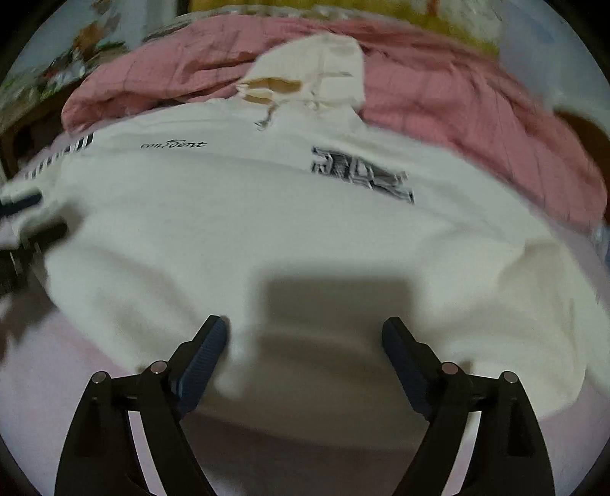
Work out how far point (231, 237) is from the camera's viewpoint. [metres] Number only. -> 0.135
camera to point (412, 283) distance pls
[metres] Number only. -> 0.124
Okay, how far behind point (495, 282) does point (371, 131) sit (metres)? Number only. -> 0.151
